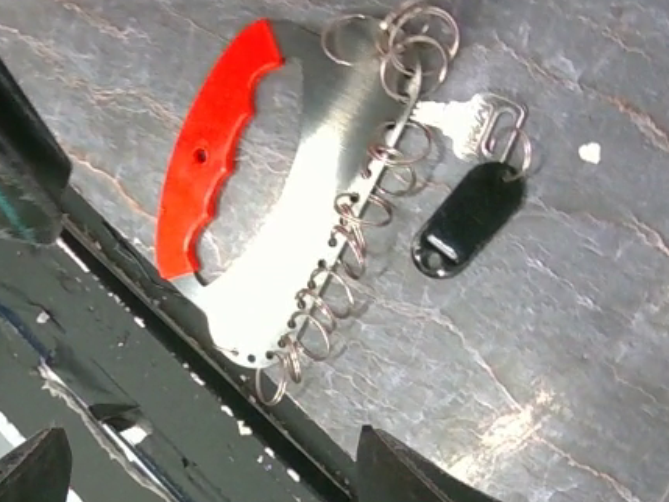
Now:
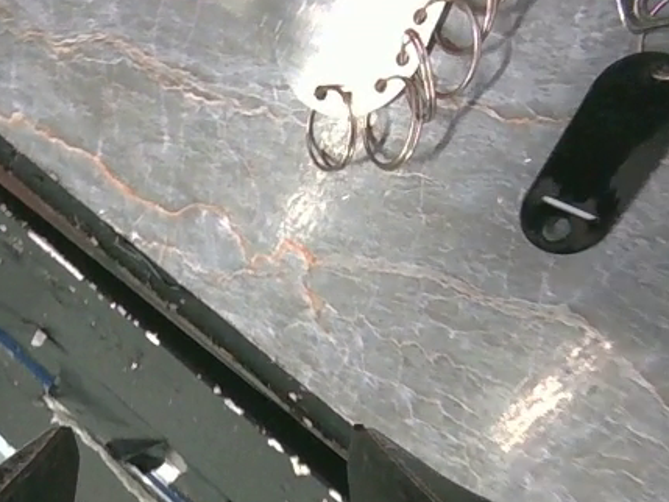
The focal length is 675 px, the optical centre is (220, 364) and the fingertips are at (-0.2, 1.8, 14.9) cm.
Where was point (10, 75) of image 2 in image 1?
[54, 111]
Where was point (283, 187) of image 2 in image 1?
[254, 214]
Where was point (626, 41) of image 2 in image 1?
[484, 155]
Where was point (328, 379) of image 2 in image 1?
[272, 359]
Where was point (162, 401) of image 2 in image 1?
[140, 374]
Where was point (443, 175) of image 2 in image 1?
[365, 216]
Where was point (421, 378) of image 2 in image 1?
[340, 359]
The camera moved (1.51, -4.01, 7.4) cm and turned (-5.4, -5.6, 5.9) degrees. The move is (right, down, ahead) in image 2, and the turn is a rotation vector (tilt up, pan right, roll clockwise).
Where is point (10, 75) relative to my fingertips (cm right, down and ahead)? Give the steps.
Match in image 1: (54, 111)
Lens distortion: small
Without the rotation = (54, 111) rotated by (5.4, 5.6, -5.9) degrees = (89, 58)
Parallax in x = 89 - 10 = 79 px
Pixels from centre = 89 - 220 = -131 px
Depth = (focal length * move right - pixels from centre * move ahead) / parallax = (675 * 1.51 - (-131) * 7.4) / 79 = (1019.25 - (-969.4)) / 79 = 1988.65 / 79 = 25.2 cm
Right of the camera = (x - centre x) * depth / focal length = (10 - 220) * 25.2 / 675 = -7.8 cm
Down from the camera = (y - centre y) * depth / focal length = (75 - 364) * 25.2 / 675 = -10.8 cm
Offset = (right, down, depth) - fingertips = (-7.8, -10.8, 25.2) - (-0.2, 1.8, 14.9) = (-7.6, -12.6, 10.3) cm
Between the fingers? no
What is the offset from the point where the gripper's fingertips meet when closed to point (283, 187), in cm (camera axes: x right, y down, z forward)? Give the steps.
Match in image 1: (254, 214)
Lens distortion: small
Without the rotation = (254, 214) rotated by (5.4, 5.6, -5.9) degrees = (303, 138)
Parallax in y = 138 - 187 = -49 px
Pixels from centre = 138 - 364 = -226 px
Depth = (focal length * move down - pixels from centre * move ahead) / parallax = (675 * (-4.01) - (-226) * 7.4) / (-49) = (-2706.75 - (-1672.4)) / (-49) = -1034.35 / (-49) = 21.1 cm
Right of the camera = (x - centre x) * depth / focal length = (283 - 220) * 21.1 / 675 = 2.0 cm
Down from the camera = (y - centre y) * depth / focal length = (187 - 364) * 21.1 / 675 = -5.5 cm
Offset = (right, down, depth) - fingertips = (2.0, -5.5, 21.1) - (-0.2, 1.8, 14.9) = (2.2, -7.3, 6.2) cm
Between the fingers? no
